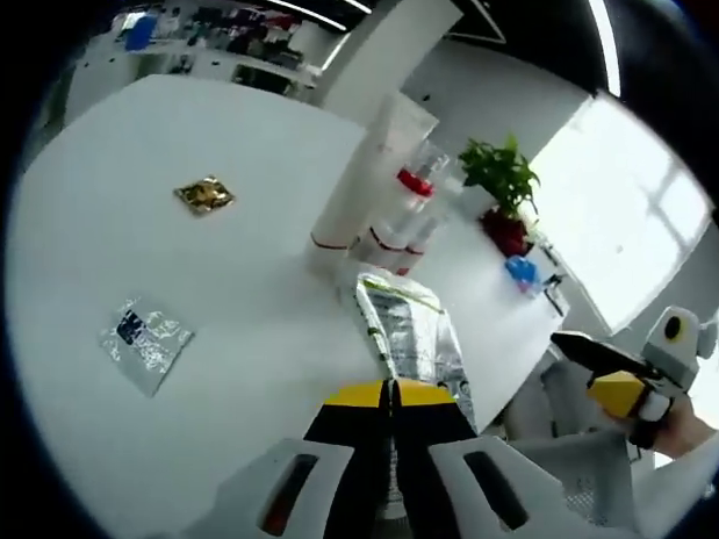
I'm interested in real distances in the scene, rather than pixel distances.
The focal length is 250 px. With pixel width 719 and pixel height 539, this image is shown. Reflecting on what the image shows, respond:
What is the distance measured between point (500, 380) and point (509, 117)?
2.670 m

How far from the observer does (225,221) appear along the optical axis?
0.236 metres

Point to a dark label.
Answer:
[130,328]

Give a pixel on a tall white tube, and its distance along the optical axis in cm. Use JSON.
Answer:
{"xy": [358, 181], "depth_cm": 19.6}

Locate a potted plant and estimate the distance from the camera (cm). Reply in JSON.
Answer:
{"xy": [503, 187], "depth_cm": 74.4}

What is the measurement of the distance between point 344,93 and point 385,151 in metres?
2.696

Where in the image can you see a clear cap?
[417,174]

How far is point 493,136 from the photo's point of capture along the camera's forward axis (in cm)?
200.1

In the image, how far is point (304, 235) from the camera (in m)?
0.290

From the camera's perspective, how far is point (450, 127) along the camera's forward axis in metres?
2.354

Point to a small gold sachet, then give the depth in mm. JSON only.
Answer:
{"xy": [206, 196], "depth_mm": 240}

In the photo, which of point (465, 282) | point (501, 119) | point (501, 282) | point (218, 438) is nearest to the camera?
point (218, 438)

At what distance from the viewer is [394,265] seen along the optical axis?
225 mm

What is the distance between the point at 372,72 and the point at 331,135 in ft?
7.181

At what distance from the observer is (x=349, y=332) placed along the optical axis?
227mm

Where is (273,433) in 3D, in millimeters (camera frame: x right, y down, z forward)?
(-61, 109, 131)

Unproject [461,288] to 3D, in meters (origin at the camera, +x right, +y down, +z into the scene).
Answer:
(0.184, 0.034, 0.416)

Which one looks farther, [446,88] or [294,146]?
[446,88]

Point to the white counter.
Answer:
(160, 153)

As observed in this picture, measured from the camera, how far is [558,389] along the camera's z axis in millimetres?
975

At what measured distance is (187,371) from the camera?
12.7cm

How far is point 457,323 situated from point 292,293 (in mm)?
238
